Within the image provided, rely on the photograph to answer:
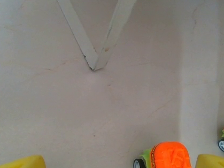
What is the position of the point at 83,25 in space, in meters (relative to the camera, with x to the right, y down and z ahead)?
(-0.027, -0.055, 0.200)

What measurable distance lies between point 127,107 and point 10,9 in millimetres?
132

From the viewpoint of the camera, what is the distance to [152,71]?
0.203 meters

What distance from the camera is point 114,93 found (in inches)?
7.13

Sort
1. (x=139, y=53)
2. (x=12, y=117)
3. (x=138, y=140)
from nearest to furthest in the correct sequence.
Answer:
(x=12, y=117)
(x=138, y=140)
(x=139, y=53)

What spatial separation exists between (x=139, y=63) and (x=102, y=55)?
5.4 centimetres

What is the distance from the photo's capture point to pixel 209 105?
0.207m

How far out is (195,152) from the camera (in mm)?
182

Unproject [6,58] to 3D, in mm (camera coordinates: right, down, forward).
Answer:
(-82, -20, 166)

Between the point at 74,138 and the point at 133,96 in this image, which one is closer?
the point at 74,138

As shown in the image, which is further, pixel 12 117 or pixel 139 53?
pixel 139 53

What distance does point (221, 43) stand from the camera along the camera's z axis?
250 millimetres

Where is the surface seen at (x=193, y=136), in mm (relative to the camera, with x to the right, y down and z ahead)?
(74, 48, 188)

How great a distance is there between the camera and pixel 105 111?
17.3 centimetres

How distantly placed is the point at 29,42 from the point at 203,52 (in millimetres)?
181

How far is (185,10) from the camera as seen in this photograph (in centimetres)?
25.4

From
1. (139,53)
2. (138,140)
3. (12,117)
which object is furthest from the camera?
(139,53)

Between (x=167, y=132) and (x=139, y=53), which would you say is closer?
(x=167, y=132)

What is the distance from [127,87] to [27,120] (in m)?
0.086

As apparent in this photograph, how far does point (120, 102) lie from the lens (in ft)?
0.590

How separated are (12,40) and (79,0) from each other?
0.077 metres

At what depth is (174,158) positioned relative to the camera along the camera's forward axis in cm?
13.5

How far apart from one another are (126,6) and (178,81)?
0.379 feet
